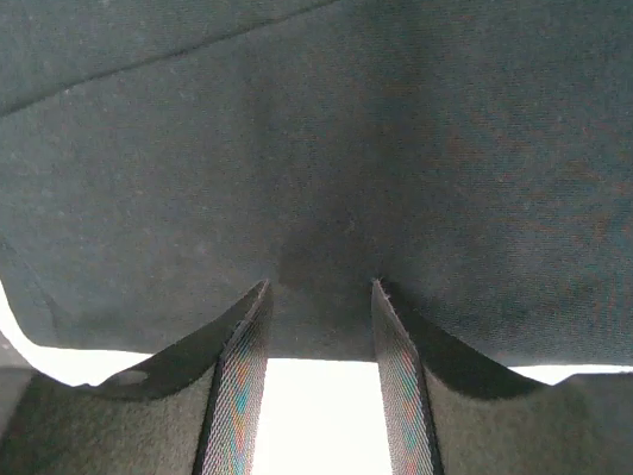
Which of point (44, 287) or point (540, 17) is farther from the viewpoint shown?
point (44, 287)

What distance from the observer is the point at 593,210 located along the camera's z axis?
11.1cm

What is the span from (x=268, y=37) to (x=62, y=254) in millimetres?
131

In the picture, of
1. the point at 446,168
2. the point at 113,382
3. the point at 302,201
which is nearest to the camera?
the point at 113,382

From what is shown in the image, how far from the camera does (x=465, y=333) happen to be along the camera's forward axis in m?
0.144

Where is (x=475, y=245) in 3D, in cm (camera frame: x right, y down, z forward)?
(4.4, 0.2, 12.8)

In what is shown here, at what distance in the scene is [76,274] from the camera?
197 mm

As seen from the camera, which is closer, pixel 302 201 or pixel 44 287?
pixel 302 201

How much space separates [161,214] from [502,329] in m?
0.118

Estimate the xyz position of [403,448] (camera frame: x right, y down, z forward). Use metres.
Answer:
(0.017, 0.042, 0.092)

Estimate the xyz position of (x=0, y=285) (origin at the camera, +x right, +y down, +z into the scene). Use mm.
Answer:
(-158, 24, 234)

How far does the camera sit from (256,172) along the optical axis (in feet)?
0.468

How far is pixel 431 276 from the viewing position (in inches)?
5.45

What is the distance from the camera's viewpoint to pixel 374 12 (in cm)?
10.7

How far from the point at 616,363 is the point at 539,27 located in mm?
96

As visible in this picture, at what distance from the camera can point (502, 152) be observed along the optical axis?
113 mm

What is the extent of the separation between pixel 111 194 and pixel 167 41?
63 mm

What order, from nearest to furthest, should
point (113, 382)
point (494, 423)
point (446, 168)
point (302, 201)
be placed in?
point (494, 423), point (113, 382), point (446, 168), point (302, 201)

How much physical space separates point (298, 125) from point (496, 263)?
0.067m

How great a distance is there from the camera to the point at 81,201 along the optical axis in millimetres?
173

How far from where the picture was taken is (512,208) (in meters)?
0.118

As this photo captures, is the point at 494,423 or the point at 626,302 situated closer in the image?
the point at 494,423

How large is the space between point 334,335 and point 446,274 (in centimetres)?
5.1
